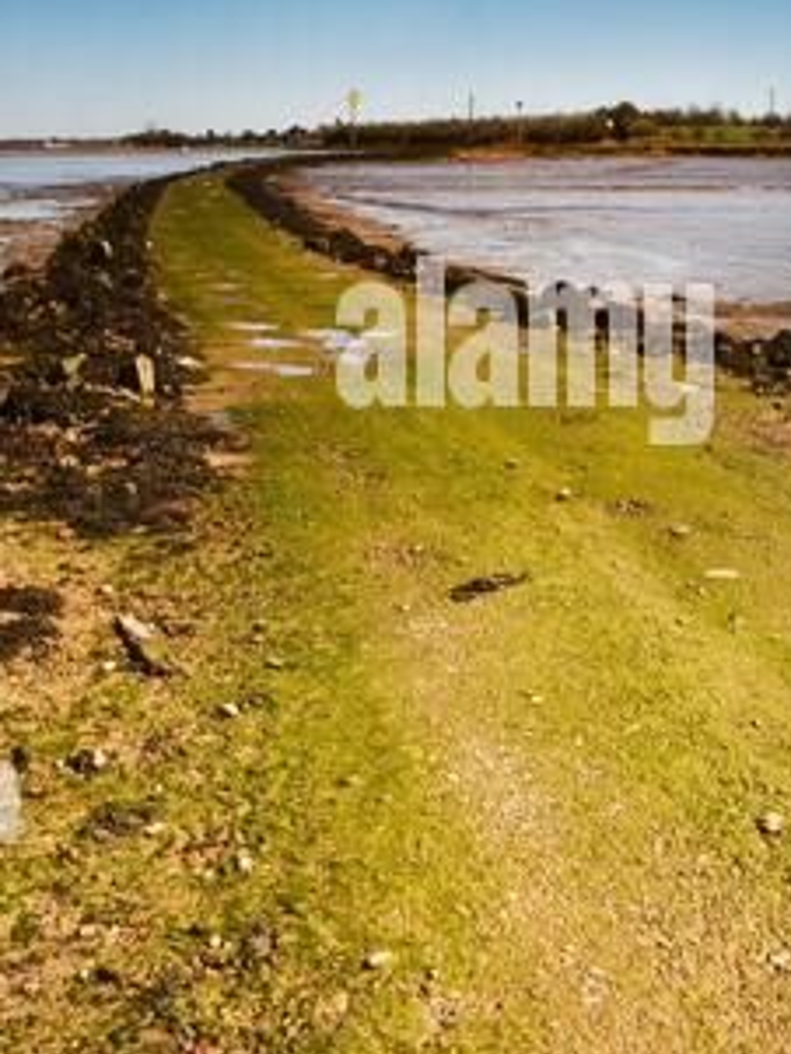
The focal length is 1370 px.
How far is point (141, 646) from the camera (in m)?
6.275
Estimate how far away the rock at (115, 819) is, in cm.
474.6
